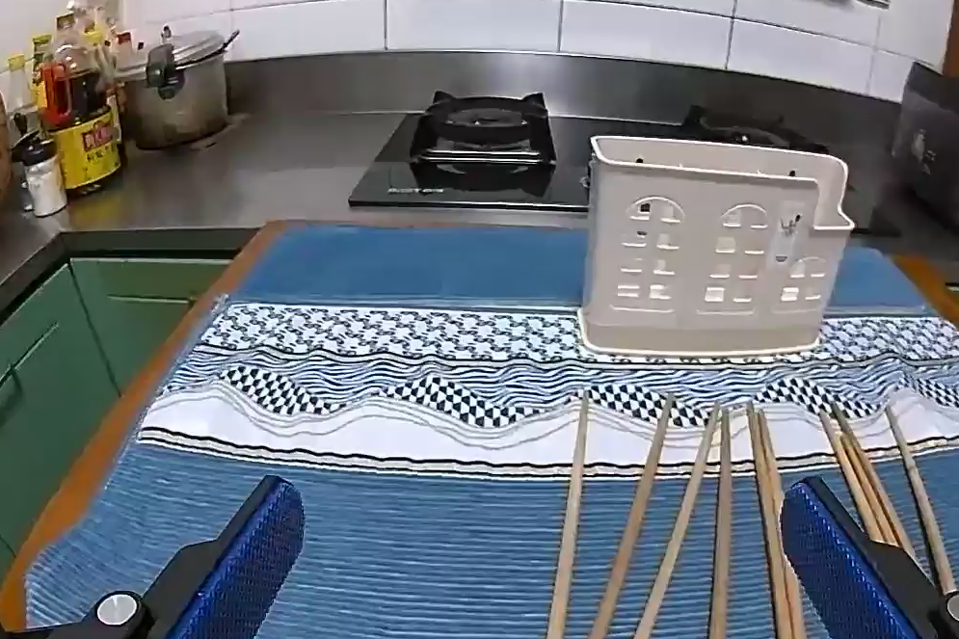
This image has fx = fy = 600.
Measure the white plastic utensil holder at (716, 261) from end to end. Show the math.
True size ≈ 15.8 cm
Edge pixels: (712, 357), (723, 143)
Size in the image = sqrt((723 - 712)^2 + (357 - 143)^2) = 214 px
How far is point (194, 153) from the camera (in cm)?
86.4
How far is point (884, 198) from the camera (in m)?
0.854
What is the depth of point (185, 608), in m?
0.065
